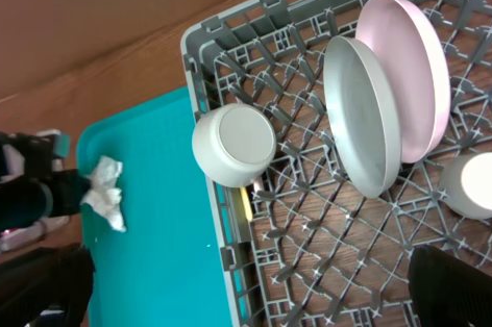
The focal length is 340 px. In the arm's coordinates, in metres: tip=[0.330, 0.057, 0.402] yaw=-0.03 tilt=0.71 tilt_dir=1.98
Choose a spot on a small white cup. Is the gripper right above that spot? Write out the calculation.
Small white cup: at (486, 182)
Where the gripper would land: (350, 218)
Offset right in the picture ≈ 0.137 m
Offset up in the picture ≈ 0.039 m
Picture right, in the arm's axes = (cos(yaw), sin(yaw)) = (cos(-0.03), sin(-0.03)) = (1.000, -0.030)
Picture up, in the arm's axes = (-sin(yaw), cos(yaw)) = (0.030, 1.000)
Move = offset right · picture right + offset up · picture up = 0.137 · (1.000, -0.030) + 0.039 · (0.030, 1.000) = (0.138, 0.035) m
Goal = tip + move = (0.330, 0.057) + (0.138, 0.035) = (0.468, 0.092) m
Length of the move = √(0.138² + 0.035²) = 0.142 m
Lined up (within 0.02 m)? 0.142 ≥ 0.02, so no
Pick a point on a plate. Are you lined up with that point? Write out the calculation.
Plate: at (395, 29)
Where the gripper would land: (350, 218)
Offset right in the picture ≈ 0.066 m
Offset up in the picture ≈ 0.205 m
Picture right, in the arm's axes = (cos(yaw), sin(yaw)) = (cos(-0.03), sin(-0.03)) = (1.000, -0.030)
Picture up, in the arm's axes = (-sin(yaw), cos(yaw)) = (0.030, 1.000)
Move = offset right · picture right + offset up · picture up = 0.066 · (1.000, -0.030) + 0.205 · (0.030, 1.000) = (0.072, 0.203) m
Goal = tip + move = (0.330, 0.057) + (0.072, 0.203) = (0.402, 0.260) m
Length of the move = √(0.072² + 0.203²) = 0.215 m
Lined up (within 0.02 m)? 0.215 ≥ 0.02, so no
